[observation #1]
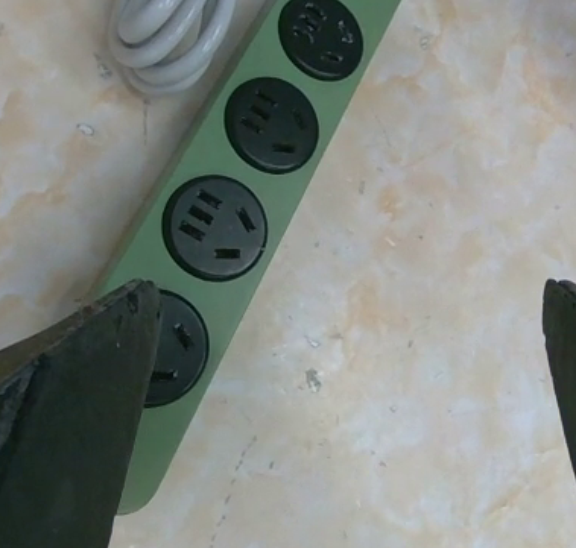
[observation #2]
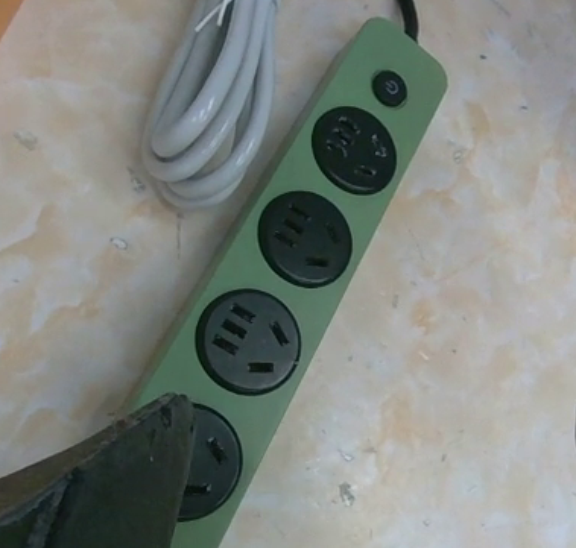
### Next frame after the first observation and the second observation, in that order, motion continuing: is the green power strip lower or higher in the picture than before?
lower

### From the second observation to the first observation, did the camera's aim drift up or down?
down

